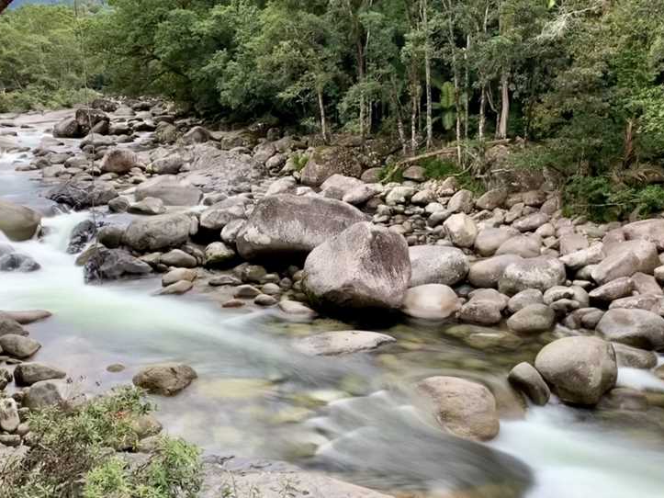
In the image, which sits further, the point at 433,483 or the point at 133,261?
the point at 133,261

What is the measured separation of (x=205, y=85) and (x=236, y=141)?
3.75 m

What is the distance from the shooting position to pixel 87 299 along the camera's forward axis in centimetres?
1116

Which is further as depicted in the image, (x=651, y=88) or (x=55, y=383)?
(x=651, y=88)

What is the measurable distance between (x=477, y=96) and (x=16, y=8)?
6061cm

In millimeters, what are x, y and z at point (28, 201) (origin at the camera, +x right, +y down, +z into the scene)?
(-8419, -1310, 16346)

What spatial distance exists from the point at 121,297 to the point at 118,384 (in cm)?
398

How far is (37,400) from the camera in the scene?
647 cm

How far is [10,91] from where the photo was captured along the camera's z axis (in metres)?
43.2

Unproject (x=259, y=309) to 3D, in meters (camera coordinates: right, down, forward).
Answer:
(-1.33, 1.10, 10.86)

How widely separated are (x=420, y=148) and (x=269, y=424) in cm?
1474

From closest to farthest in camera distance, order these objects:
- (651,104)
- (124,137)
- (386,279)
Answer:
(386,279) → (651,104) → (124,137)

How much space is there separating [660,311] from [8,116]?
37792 millimetres

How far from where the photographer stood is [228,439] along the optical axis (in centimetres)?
647

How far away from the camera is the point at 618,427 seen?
7.14m

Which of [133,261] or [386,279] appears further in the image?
[133,261]

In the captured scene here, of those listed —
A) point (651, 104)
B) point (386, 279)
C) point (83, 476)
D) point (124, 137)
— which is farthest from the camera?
point (124, 137)

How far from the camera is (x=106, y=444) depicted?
3986mm

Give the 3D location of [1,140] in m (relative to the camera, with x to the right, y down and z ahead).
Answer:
(-14.23, -4.68, 25.39)

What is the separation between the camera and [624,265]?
1085 centimetres

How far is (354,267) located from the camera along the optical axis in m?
10.1

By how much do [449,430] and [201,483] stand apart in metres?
3.77

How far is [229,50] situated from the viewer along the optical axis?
25.0m
